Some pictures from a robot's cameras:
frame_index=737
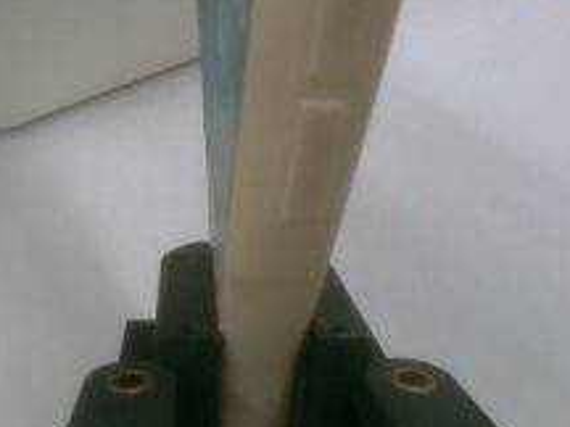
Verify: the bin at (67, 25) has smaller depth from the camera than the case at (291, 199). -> no
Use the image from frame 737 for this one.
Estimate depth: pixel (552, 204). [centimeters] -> about 27.7 cm
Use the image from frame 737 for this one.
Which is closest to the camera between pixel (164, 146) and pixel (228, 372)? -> pixel (228, 372)
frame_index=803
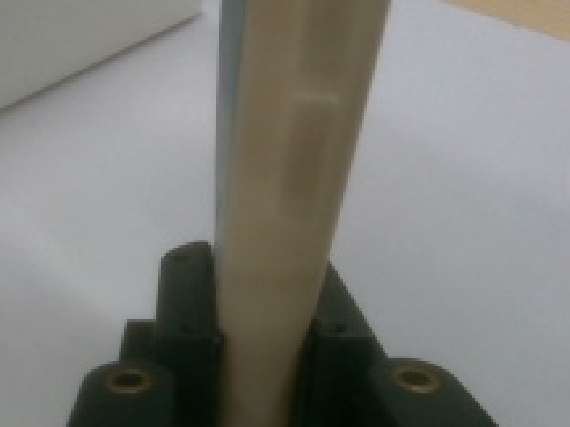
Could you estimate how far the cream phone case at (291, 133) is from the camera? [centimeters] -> about 6.3 cm
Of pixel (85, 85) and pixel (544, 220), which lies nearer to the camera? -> pixel (544, 220)
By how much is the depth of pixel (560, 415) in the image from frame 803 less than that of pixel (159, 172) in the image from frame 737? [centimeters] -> 9.0 cm
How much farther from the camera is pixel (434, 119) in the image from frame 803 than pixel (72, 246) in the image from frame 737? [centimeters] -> 6.2 cm
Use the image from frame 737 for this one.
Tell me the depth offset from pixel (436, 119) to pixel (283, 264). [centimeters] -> about -25.1 cm
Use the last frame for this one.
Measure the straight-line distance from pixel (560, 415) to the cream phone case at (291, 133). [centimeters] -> about 18.7 cm
